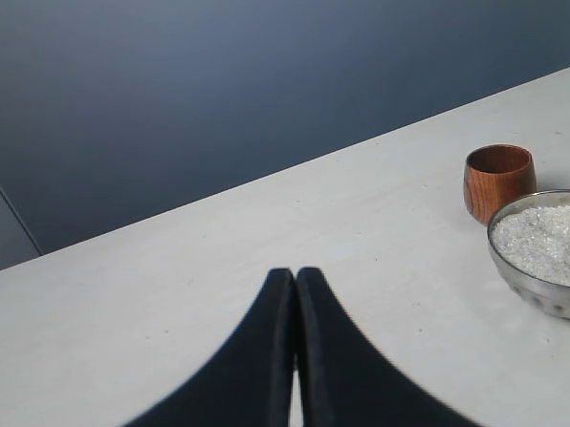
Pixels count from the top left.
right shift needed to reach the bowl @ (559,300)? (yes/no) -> yes
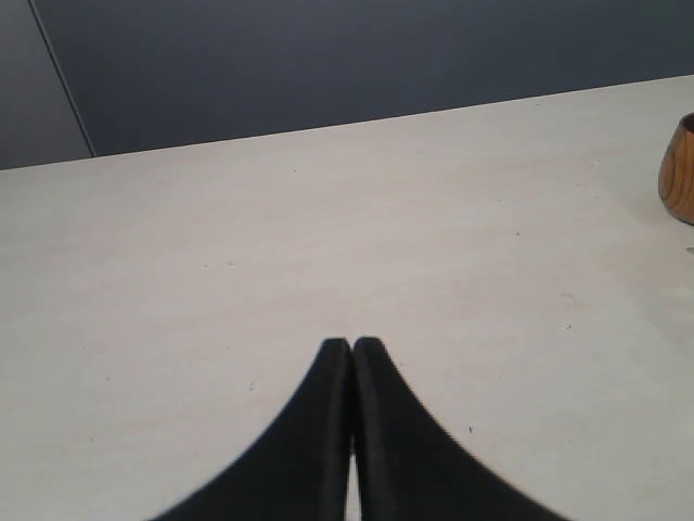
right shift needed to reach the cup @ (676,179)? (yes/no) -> yes
